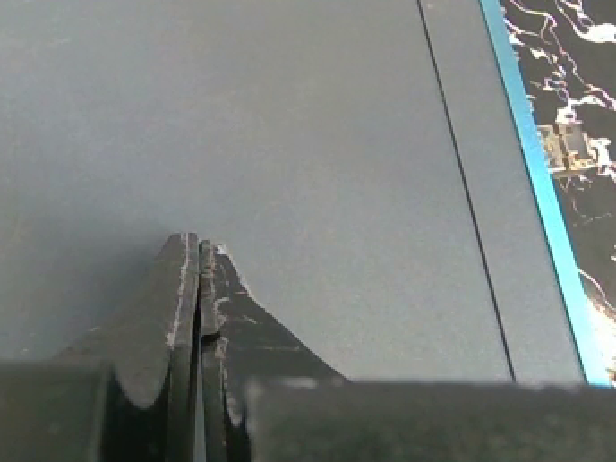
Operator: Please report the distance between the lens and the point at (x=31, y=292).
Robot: 14.9 cm.
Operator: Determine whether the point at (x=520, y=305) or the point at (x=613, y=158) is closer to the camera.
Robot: The point at (x=520, y=305).
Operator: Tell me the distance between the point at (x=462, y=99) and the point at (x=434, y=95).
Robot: 0.7 cm.
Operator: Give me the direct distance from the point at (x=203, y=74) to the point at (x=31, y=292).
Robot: 6.5 cm.
